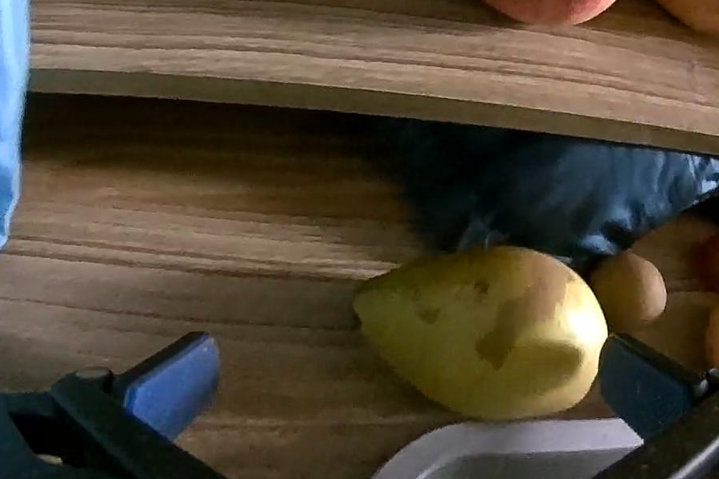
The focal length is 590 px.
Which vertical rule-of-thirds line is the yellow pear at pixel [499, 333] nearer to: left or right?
Right.
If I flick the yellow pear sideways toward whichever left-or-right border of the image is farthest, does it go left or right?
Left.
